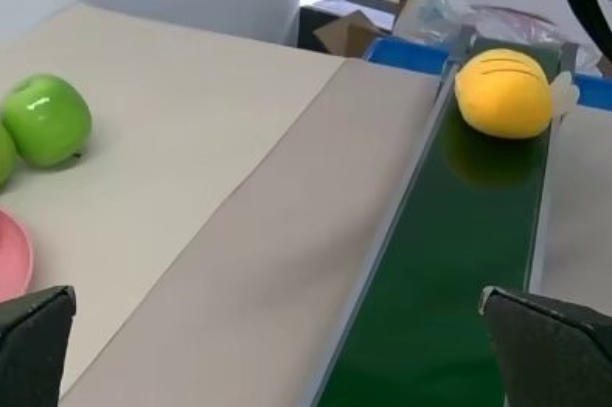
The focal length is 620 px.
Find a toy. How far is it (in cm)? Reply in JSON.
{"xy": [504, 90], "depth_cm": 43.6}
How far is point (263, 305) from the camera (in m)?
0.409
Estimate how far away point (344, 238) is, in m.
0.462
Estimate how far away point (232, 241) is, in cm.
46.1
